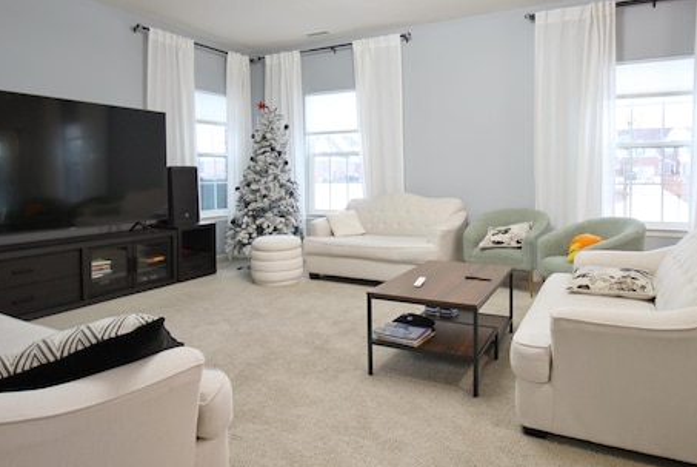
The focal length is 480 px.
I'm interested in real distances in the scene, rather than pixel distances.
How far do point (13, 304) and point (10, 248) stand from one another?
1.42ft

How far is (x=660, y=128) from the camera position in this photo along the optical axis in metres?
4.44

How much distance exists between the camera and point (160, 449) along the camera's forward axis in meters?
1.39

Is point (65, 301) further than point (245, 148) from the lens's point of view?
No

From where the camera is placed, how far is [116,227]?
5.07 meters

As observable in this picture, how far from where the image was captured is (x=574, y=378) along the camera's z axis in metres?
1.93

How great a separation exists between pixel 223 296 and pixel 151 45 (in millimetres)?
2870

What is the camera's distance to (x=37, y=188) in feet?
13.2

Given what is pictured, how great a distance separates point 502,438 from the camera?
2.09 m

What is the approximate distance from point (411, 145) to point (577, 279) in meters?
3.18

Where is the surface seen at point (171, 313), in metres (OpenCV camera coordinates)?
(-1.46, 0.65, 4.04)

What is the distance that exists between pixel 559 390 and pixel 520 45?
159 inches

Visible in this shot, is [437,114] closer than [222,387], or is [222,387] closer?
[222,387]

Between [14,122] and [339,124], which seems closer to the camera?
[14,122]

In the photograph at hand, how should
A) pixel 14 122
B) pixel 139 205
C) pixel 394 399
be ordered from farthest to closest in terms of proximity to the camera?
pixel 139 205, pixel 14 122, pixel 394 399

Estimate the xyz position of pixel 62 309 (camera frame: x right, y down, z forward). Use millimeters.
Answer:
(-2358, 612, 4050)

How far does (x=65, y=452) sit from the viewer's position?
3.86 ft

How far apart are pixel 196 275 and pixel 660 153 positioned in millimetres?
4930

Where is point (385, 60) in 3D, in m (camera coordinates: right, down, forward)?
(0.45, -2.08, 5.57)

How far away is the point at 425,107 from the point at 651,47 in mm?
2310

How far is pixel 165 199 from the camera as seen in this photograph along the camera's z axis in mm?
5055

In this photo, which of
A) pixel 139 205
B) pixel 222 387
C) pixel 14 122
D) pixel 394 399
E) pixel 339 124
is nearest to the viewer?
pixel 222 387

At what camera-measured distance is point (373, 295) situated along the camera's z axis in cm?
274
